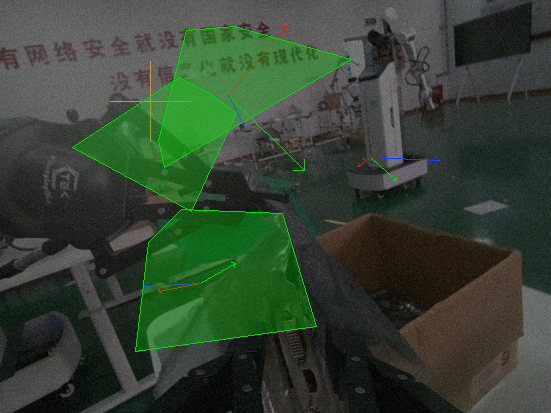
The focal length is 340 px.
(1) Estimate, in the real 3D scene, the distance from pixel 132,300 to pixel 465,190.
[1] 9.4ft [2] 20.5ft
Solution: 1
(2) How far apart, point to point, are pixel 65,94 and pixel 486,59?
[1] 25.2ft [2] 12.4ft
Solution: 1
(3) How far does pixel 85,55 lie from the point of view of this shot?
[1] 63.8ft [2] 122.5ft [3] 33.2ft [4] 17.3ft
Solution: 4
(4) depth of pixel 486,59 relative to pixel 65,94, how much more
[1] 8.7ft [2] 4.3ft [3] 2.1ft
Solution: 2
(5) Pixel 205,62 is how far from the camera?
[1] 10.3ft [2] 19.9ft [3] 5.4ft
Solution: 2
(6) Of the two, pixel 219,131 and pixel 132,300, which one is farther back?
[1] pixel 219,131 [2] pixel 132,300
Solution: 1
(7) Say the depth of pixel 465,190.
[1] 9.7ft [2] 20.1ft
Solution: 1
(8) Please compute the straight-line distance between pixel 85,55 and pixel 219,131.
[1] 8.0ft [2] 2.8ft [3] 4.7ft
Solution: 1
